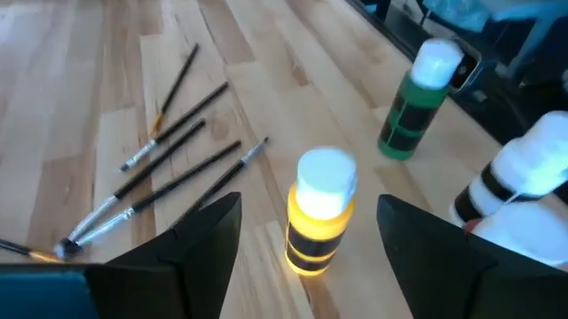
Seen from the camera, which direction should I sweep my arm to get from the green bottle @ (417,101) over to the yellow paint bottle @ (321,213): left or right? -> Left
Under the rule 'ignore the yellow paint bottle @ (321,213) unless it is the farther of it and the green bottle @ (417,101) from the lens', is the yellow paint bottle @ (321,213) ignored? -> Yes
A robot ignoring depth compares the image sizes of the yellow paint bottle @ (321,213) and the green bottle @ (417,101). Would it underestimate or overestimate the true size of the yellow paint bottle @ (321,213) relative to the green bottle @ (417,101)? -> Overestimate
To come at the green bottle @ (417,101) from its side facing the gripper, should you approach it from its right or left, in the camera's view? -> Left
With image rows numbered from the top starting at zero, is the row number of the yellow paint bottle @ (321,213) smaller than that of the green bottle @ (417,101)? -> No
